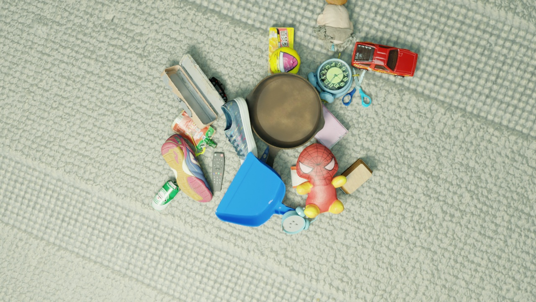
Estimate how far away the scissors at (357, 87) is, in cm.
118.1
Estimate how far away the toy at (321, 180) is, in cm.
114.2
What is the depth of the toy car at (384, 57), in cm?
114.6
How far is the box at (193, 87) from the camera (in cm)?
118.7
